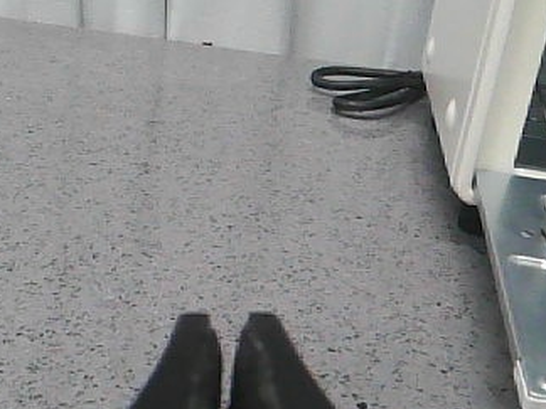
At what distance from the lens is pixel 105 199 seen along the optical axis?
0.427m

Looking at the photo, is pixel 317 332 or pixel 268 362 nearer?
pixel 268 362

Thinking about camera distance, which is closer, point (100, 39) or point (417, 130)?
point (417, 130)

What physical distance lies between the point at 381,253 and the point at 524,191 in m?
0.073

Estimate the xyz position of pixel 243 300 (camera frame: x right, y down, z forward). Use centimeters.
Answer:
(-1.3, 4.1, 36.3)

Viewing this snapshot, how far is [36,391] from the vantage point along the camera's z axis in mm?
298

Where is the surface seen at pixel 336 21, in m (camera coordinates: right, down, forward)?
(0.052, -0.151, 0.677)

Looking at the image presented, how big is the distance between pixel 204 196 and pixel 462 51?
0.156 meters

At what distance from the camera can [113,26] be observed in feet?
2.225

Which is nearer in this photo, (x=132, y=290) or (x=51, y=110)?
(x=132, y=290)

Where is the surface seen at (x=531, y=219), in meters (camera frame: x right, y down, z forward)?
(0.114, 0.006, 0.376)

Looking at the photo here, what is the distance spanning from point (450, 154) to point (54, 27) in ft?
1.254

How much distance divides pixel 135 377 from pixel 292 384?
0.229 meters

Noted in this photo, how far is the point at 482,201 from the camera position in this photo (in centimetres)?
38.6

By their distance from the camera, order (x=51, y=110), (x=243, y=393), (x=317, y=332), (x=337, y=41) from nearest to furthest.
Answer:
(x=243, y=393) < (x=317, y=332) < (x=51, y=110) < (x=337, y=41)

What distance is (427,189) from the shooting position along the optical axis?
483mm

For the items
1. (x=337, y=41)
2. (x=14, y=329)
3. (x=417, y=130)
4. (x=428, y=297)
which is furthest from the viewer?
(x=337, y=41)

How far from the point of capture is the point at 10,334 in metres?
0.324

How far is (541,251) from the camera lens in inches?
13.87

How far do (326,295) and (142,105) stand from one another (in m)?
0.231

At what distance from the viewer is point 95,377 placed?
308mm

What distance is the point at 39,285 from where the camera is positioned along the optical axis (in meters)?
0.354

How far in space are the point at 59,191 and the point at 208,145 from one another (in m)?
0.107
